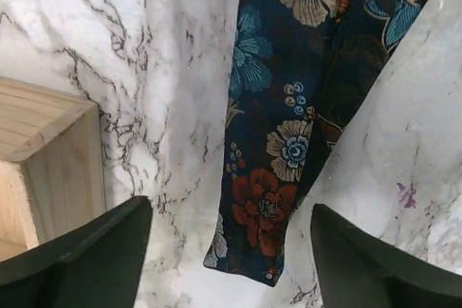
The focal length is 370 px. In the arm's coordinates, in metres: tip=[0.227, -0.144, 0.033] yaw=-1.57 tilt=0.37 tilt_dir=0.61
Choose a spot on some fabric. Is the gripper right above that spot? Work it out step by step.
Fabric: pixel (330, 2)
Spot straight below the gripper: (223, 212)
Gap right in the image ~ 0.031 m
Gap up in the image ~ 0.078 m
Image right, in the arm's axes = (cos(yaw), sin(yaw)) = (cos(-1.57), sin(-1.57)) = (0.001, -1.000)
Image up, in the arm's axes = (-sin(yaw), cos(yaw)) = (1.000, 0.001)
Move = gap right * image right + gap up * image up = 0.031 * (0.001, -1.000) + 0.078 * (1.000, 0.001) = (0.078, -0.031) m
Goal = tip + move = (0.227, -0.144) + (0.078, -0.031) = (0.305, -0.175) m
Distance to move = sqrt(0.078**2 + (-0.031)**2) = 0.084 m
Lined up (within 0.02 m)? 0.084 >= 0.02, so no
